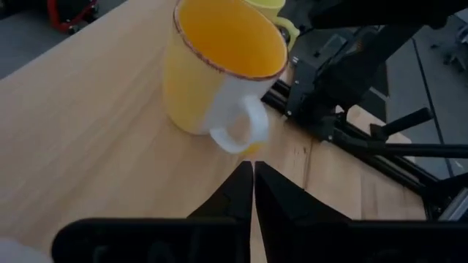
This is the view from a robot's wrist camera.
How far forward is the white handle at (240,131), measured from the fingertips along where the gripper points, in millimeters? No need to be exact. Spell it out.
=> one hundred forty millimetres
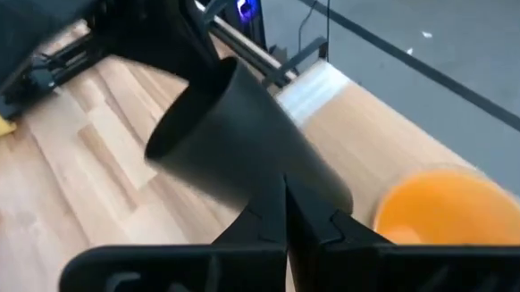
How far forward is the orange mug at (448,208), measured from the fingertips along where the gripper points, in millimeters? No need to be exact. Spell it out.
=> fifty-seven millimetres
